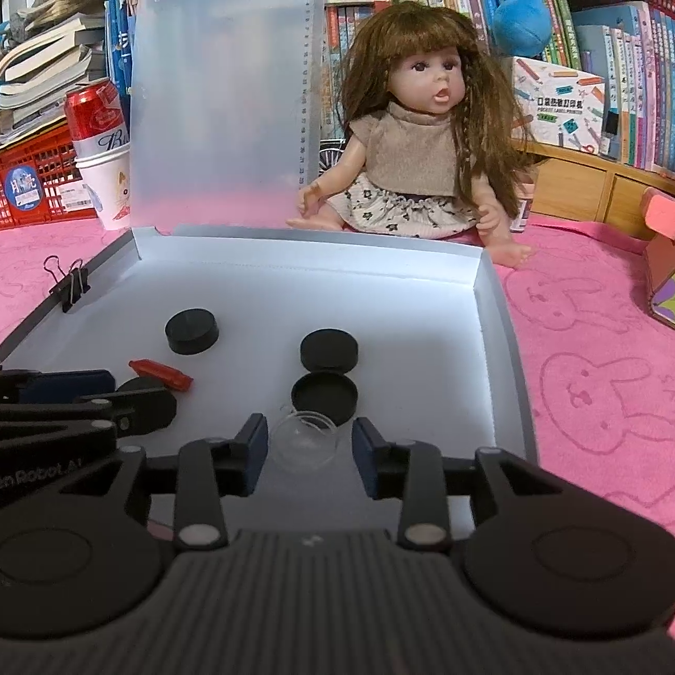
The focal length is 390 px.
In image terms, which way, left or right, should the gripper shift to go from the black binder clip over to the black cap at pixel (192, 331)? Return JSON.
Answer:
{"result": "right"}
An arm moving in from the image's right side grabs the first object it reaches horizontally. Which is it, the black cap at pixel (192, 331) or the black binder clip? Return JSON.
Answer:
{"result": "the black cap"}
